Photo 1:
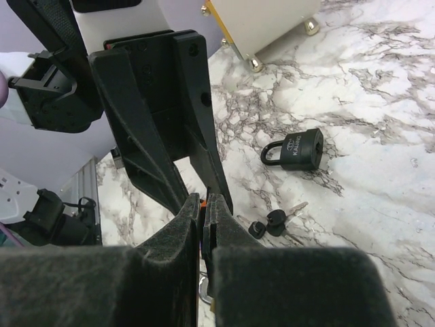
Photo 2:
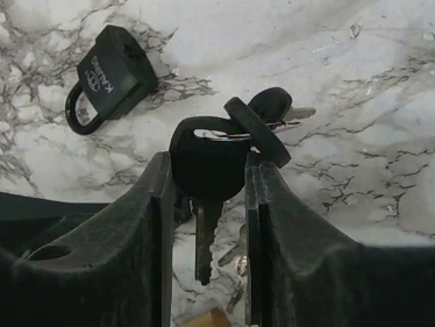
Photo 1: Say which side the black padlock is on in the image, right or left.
right
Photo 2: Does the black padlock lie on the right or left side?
left
